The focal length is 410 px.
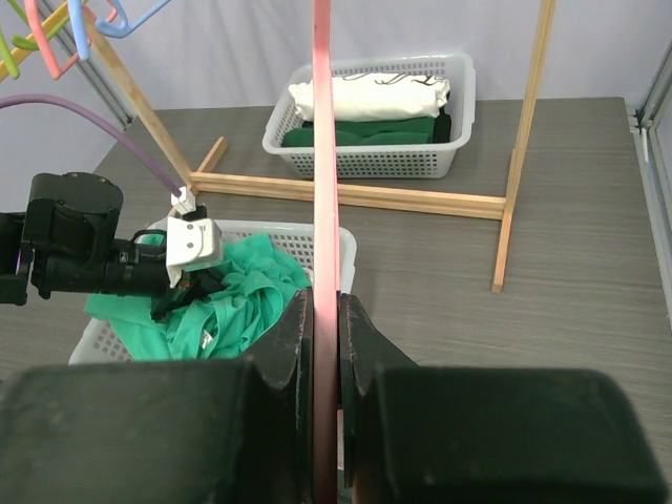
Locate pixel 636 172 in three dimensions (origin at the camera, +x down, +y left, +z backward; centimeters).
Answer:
(-12.4, -47.1, -64.0)

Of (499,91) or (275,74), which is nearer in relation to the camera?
(499,91)

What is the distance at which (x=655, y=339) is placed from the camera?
495 millimetres

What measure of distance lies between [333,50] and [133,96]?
38.3 centimetres

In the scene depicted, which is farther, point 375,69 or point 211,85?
point 211,85

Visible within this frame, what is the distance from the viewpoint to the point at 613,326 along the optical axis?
0.515 meters

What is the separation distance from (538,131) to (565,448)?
816 millimetres

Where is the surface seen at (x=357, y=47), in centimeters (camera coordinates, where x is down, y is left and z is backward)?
(-39.3, -3.8, -79.0)

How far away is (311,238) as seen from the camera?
1.888ft

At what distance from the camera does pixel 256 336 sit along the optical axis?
458mm

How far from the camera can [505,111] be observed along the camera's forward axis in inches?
30.74

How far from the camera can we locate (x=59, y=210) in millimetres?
348

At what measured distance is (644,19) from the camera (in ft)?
2.080

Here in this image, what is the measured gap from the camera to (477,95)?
80.8 centimetres

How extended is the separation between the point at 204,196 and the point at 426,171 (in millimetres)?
435

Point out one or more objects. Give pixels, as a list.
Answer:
- large pink plastic hanger (323, 158)

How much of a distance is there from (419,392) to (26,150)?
110.3 centimetres

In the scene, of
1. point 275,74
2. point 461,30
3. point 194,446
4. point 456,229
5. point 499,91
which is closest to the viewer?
point 194,446
